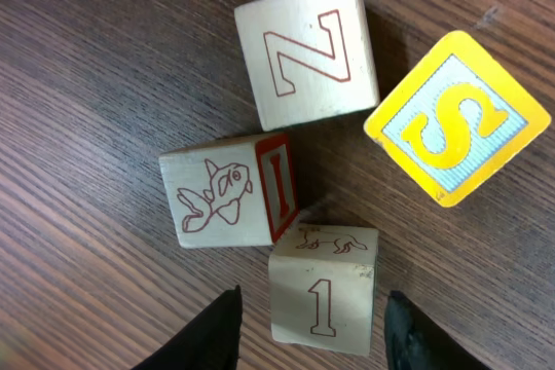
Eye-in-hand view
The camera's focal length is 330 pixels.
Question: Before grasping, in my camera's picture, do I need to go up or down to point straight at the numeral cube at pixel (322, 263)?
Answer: up

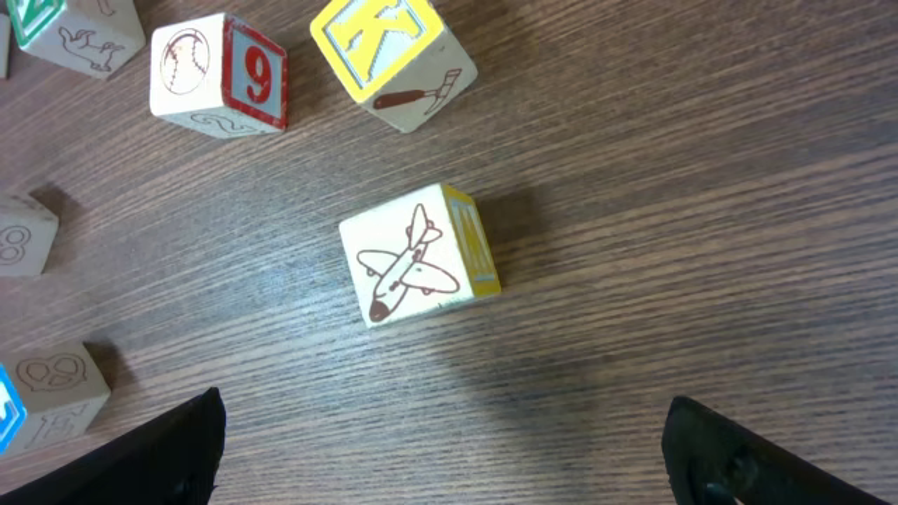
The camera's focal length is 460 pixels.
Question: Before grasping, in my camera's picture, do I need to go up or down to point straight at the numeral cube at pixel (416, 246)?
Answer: up

